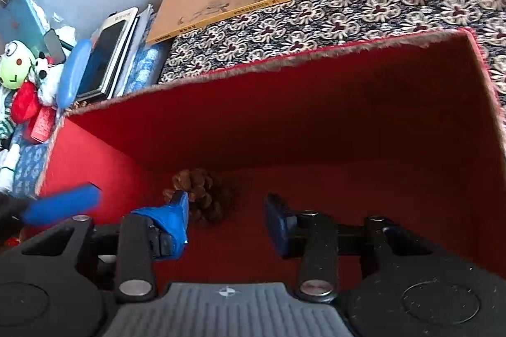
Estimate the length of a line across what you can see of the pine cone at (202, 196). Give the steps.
Real span ~ 5.0 cm
Edge pixels: (172, 177), (224, 211)
Span in pixels = sqrt((224 - 172)**2 + (211 - 177)**2) = 62 px
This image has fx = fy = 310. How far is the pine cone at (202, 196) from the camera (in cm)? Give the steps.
Distance from the camera = focal length * real span / span in pixels = 310 * 5.0 / 62 = 25.0 cm
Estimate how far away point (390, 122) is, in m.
0.157
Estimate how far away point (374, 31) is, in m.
0.266
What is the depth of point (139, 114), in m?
0.207
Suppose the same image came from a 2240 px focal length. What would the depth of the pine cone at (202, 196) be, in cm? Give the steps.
Distance from the camera = focal length * real span / span in pixels = 2240 * 5.0 / 62 = 180.6 cm
